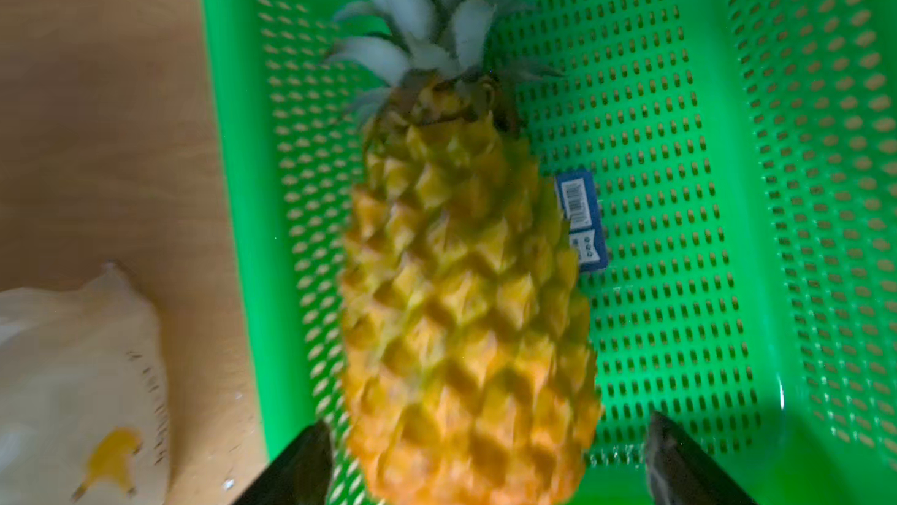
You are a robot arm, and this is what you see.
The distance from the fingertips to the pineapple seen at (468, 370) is 1.7 in.
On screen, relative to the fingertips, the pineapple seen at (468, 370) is higher.
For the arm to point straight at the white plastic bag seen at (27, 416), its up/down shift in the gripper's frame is 3.6 in down.
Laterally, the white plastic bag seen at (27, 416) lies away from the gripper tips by 9.0 in left.
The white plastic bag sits 8.2 in from the camera.
